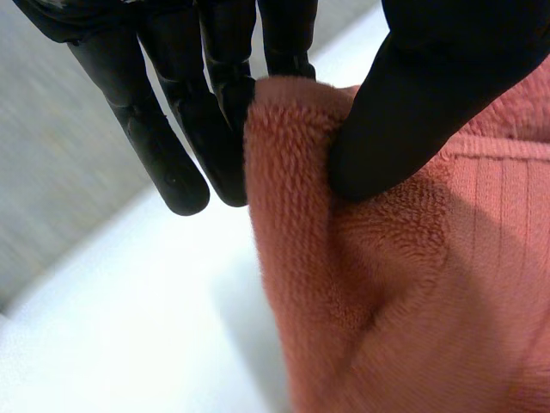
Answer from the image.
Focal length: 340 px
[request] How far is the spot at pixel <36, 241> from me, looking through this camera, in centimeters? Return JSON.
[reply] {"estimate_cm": 56.3}
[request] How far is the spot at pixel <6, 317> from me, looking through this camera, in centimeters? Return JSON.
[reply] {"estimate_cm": 52.5}
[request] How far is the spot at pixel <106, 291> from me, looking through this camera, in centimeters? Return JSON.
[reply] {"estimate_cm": 40.6}
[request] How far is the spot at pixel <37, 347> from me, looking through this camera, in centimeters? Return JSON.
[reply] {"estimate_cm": 39.5}
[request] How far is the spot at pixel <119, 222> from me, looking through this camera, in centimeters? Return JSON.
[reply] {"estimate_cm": 56.6}
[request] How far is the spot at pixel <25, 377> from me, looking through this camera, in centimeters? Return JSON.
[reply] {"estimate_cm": 36.2}
